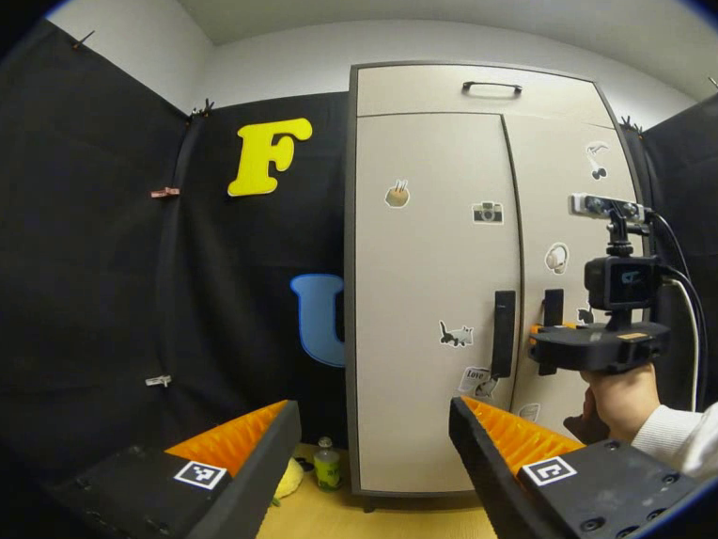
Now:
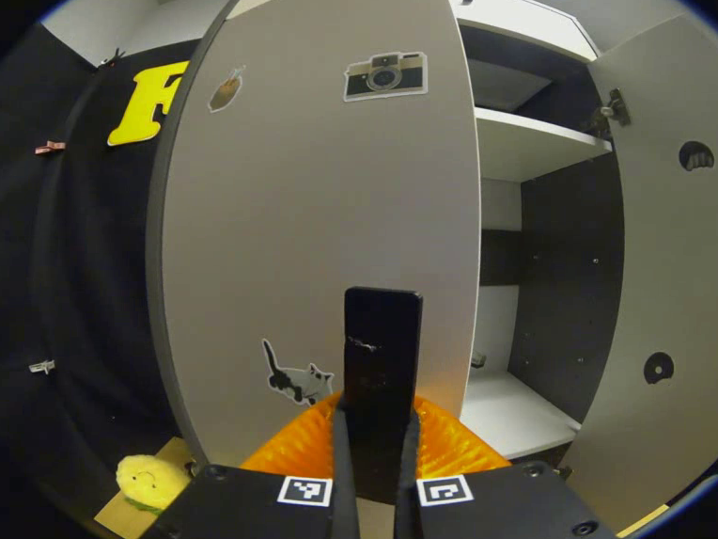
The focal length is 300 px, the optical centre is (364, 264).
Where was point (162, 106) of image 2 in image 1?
[275, 164]
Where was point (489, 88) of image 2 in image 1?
hidden
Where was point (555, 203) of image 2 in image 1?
hidden
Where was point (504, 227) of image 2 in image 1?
hidden
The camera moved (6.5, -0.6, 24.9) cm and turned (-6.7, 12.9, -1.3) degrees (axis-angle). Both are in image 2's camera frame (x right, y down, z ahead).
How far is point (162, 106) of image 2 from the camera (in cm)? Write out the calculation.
Same point in image 1: (275, 164)
Lens distortion: too large to triangulate
Depth ≈ 52.3 cm
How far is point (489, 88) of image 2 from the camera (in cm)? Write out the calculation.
Same point in image 1: hidden, so can't triangulate
Depth ≈ 41.2 cm
